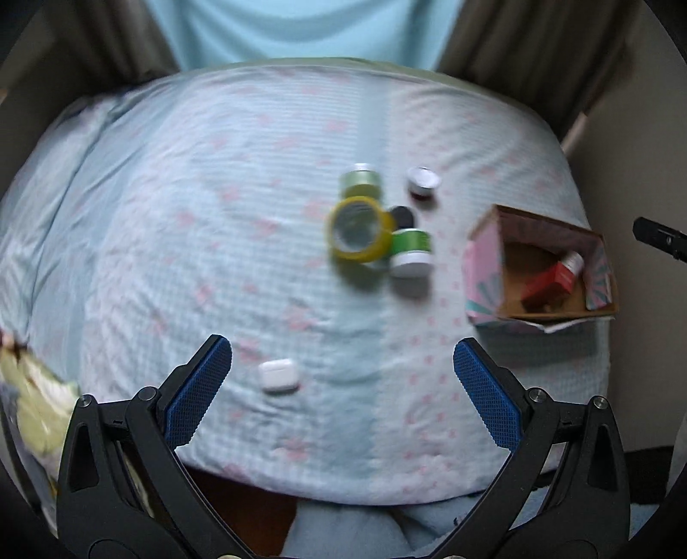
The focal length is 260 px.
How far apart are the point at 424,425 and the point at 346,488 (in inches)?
5.96

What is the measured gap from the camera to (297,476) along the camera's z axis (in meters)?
0.28

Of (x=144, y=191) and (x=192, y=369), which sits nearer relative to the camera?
(x=192, y=369)

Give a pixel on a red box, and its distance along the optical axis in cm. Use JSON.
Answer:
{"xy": [551, 283], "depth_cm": 32.7}

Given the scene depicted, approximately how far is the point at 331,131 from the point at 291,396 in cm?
49.8

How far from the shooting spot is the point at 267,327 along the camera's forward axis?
36.8 centimetres

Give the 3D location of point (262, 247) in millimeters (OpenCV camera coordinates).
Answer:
(-132, -25, 413)

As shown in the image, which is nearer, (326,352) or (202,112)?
(326,352)

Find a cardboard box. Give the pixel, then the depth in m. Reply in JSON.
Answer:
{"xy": [485, 240], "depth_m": 0.374}

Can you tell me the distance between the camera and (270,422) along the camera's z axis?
1.034ft

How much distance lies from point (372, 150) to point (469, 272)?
0.30 meters

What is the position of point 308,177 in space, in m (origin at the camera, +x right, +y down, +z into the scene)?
(-0.065, -0.158, 0.467)

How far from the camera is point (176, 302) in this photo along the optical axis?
14.56 inches

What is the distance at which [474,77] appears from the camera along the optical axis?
0.65 m

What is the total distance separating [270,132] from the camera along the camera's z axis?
50.4cm

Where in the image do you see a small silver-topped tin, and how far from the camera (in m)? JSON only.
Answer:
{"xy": [423, 182], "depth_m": 0.437}

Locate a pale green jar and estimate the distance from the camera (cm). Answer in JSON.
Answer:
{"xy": [360, 181], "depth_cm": 40.4}

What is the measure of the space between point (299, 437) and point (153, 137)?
0.75 meters

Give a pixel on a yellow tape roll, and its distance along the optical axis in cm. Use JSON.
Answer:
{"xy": [360, 229], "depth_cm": 39.6}

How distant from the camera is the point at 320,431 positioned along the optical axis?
0.32 m

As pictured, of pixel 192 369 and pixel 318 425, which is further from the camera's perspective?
pixel 318 425

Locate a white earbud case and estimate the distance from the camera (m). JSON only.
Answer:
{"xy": [279, 375], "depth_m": 0.342}

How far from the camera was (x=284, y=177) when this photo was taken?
0.46 meters
